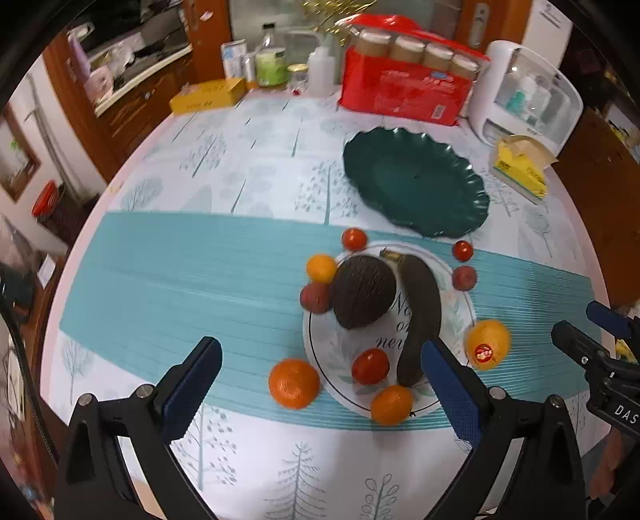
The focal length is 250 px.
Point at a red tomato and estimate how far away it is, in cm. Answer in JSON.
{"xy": [370, 369], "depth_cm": 20.3}
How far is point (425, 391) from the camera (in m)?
0.214
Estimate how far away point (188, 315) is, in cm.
24.4
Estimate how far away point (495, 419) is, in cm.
5.1
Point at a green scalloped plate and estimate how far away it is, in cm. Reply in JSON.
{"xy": [412, 177], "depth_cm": 34.1}
